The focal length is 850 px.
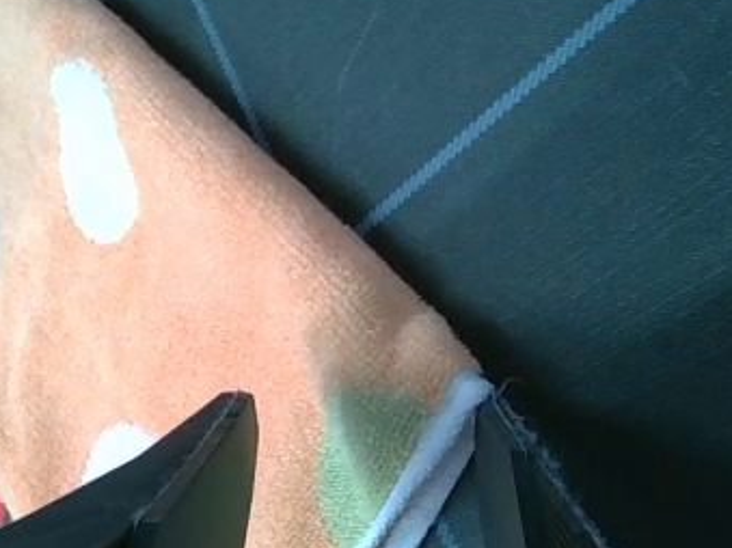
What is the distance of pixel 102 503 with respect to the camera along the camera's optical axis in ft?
0.29

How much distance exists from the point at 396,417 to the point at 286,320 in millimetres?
32

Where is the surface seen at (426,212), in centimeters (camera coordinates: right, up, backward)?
(1.1, 1.1, -16.0)

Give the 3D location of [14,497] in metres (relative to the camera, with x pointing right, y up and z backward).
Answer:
(-0.105, -0.067, -0.250)

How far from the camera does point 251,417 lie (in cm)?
13.8

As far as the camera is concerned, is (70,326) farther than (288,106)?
Yes

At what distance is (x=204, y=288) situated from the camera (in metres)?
0.19

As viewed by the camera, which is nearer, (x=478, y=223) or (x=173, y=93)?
(x=478, y=223)

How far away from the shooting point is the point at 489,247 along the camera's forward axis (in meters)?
0.15

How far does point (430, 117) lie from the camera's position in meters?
0.16

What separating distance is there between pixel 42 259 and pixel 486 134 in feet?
0.48

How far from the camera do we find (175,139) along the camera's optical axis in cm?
19.2

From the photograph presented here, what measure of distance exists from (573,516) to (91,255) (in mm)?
166

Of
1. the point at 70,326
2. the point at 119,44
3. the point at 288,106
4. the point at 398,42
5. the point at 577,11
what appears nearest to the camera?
the point at 577,11

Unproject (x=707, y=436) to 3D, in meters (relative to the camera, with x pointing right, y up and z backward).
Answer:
(0.051, -0.025, -0.125)

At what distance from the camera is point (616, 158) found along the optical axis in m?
0.13

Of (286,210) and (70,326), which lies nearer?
(286,210)

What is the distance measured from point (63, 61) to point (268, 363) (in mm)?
105

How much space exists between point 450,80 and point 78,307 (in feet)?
0.41

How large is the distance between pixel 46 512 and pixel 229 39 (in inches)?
5.30

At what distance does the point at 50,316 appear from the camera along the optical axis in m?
0.24

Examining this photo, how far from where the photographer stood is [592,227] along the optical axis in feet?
0.45

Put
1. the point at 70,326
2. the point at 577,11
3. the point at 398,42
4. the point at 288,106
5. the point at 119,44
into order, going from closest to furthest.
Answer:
the point at 577,11, the point at 398,42, the point at 288,106, the point at 119,44, the point at 70,326
